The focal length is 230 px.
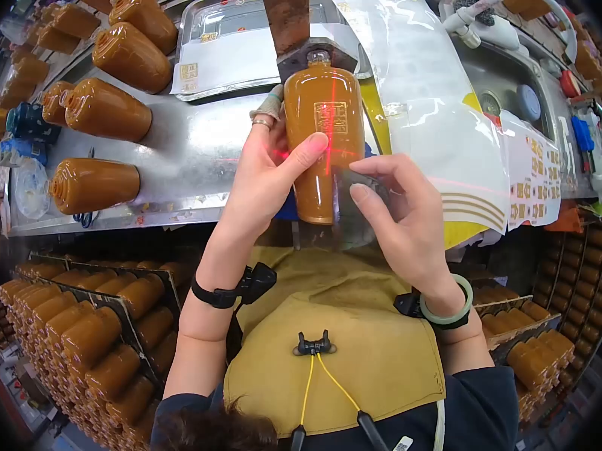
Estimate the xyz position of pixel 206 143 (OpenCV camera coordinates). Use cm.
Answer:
(-15.1, -13.1, 33.4)

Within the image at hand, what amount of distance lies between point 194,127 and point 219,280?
25.2 cm

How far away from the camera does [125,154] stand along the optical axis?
34.0 cm

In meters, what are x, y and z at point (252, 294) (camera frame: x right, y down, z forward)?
(-0.066, 0.096, 0.306)

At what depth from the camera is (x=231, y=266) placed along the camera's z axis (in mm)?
251

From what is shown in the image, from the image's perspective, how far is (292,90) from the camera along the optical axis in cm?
20.7

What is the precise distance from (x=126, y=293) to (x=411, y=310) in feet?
2.196

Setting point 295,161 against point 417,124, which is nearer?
point 295,161

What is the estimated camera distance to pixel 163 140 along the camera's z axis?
334 millimetres

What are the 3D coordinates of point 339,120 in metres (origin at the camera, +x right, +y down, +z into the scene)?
(0.036, -0.098, 0.198)

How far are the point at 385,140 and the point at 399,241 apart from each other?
0.197 metres

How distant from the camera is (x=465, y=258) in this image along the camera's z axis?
3.508 feet

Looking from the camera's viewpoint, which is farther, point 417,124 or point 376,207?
point 417,124

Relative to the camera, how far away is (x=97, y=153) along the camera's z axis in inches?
13.41

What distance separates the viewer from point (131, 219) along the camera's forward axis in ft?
1.152

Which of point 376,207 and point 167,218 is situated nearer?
point 376,207

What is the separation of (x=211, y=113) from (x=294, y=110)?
19.0cm

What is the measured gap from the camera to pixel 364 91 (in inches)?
11.84

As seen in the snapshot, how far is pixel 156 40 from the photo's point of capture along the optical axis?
0.792 feet

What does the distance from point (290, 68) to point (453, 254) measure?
122.2cm

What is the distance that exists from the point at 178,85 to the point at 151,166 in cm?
15.1
